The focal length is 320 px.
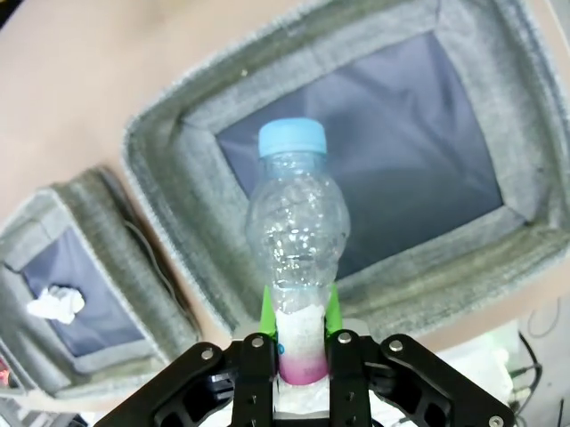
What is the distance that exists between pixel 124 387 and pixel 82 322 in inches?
4.93

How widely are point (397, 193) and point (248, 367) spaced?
20.2cm

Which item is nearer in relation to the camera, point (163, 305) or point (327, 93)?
point (327, 93)

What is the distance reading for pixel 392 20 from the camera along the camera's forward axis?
8.18 inches

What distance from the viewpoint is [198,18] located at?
241mm

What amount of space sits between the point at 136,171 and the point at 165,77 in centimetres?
11.5

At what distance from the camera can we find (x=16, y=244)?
32.5 cm

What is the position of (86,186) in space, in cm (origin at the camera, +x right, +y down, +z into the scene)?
(-17.4, -3.1, 25.2)

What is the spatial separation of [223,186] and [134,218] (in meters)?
0.104

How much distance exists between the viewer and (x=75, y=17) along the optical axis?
0.253m

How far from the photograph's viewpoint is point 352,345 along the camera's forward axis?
103 mm

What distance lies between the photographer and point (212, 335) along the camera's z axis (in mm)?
332

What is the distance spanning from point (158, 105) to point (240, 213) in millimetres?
119

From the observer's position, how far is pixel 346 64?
0.229 m

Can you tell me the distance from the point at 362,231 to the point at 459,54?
172mm

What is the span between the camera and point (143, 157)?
208 mm

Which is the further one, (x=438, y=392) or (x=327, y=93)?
(x=327, y=93)

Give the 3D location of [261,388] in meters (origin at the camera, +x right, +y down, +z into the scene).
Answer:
(-0.006, 0.049, 0.086)

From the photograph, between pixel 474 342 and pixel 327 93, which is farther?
pixel 474 342

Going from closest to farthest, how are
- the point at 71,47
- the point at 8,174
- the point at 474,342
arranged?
the point at 71,47, the point at 8,174, the point at 474,342

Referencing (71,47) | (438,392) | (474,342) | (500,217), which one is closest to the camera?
(438,392)

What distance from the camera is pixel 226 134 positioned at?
258 millimetres

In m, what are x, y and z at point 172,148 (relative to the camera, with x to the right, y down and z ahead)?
(-0.089, -0.059, 0.248)
